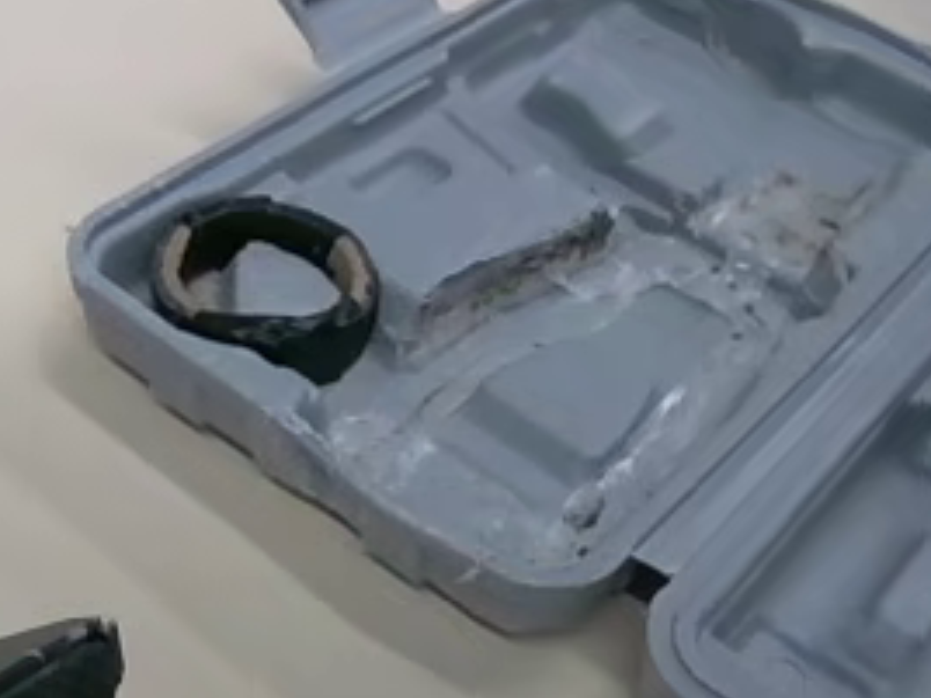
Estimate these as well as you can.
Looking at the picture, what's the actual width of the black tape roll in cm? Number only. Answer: 4.4
